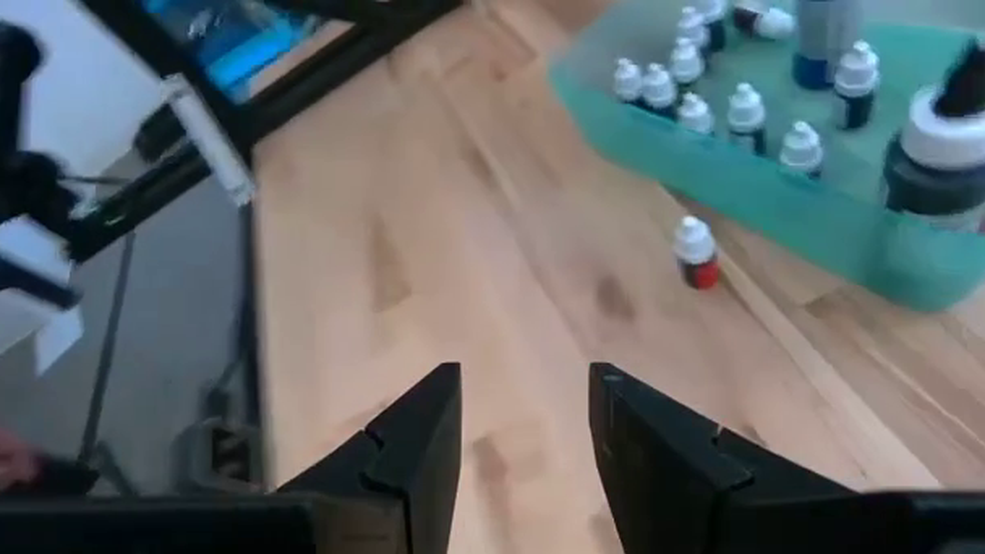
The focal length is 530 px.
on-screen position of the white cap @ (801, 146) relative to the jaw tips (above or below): Above.
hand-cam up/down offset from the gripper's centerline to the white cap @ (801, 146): 0.033 meters up.
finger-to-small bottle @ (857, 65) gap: 0.279 meters.
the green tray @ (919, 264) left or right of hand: Right.
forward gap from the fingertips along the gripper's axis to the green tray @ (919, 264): 0.106 meters.
